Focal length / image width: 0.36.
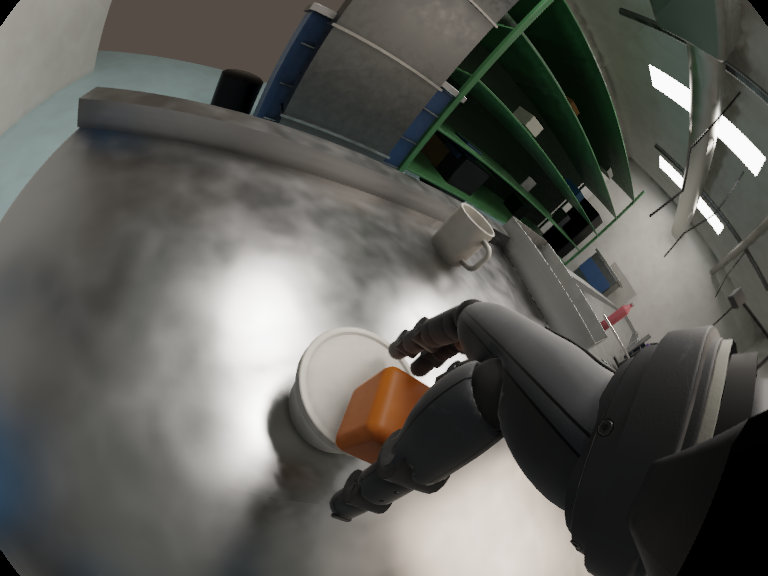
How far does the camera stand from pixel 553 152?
4.415 m

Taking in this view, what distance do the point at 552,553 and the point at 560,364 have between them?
458mm

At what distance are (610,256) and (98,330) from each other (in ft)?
29.034

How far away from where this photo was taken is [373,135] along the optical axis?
1.907 metres

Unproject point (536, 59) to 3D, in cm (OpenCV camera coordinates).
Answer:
(145.0, -217.3, 174.7)

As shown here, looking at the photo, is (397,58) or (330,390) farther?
(397,58)

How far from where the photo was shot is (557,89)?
202.9 centimetres

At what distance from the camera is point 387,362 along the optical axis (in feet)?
0.740

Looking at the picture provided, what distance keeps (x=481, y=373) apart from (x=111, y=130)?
54.5cm

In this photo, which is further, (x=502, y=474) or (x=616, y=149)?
(x=616, y=149)

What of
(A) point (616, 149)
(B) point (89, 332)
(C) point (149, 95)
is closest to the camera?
(B) point (89, 332)

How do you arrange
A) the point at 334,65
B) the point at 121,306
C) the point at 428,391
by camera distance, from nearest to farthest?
the point at 428,391
the point at 121,306
the point at 334,65

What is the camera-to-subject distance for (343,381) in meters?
0.191

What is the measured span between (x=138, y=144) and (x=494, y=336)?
0.484 meters

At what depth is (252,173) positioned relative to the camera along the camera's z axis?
1.205 feet

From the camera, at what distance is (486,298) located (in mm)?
555

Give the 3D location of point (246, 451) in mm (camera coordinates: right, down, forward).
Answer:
(-103, 122, 167)

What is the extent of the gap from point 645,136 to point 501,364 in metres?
7.715

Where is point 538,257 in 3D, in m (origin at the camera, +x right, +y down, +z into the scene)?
(0.464, -0.092, 0.751)

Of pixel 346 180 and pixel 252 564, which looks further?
pixel 346 180

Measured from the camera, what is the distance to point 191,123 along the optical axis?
0.299 m

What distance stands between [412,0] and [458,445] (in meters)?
2.094

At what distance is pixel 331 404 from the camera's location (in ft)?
0.572
